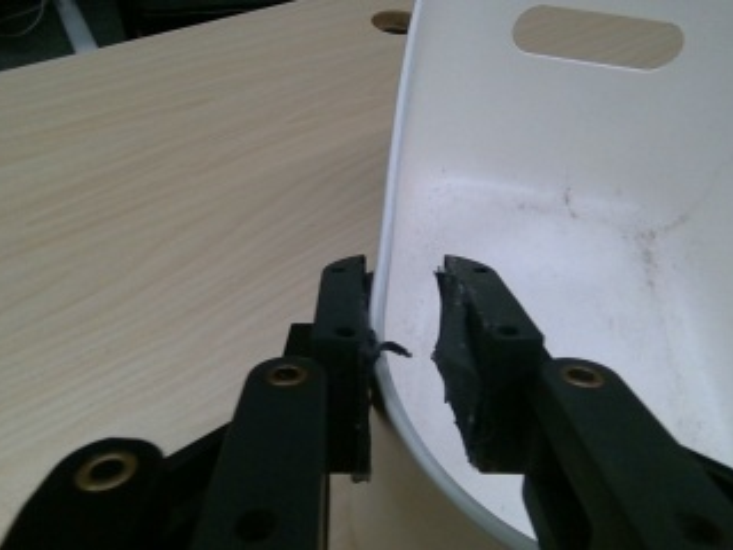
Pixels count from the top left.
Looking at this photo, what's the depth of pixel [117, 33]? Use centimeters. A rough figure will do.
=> 168 cm.
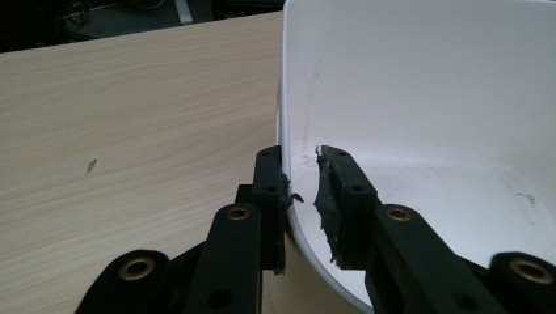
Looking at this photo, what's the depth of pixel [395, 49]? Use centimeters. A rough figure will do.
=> 23 cm.
